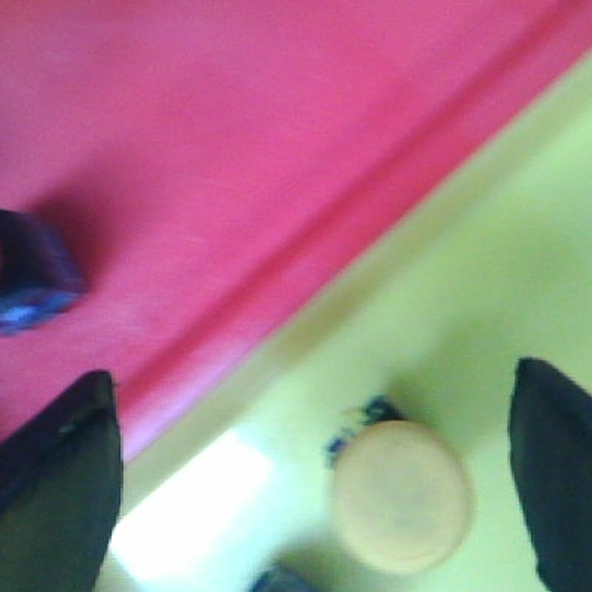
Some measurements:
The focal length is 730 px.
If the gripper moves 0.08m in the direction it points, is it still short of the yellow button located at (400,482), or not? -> No.
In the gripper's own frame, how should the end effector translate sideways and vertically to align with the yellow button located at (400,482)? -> Right: 0.020m, down: 0.059m.
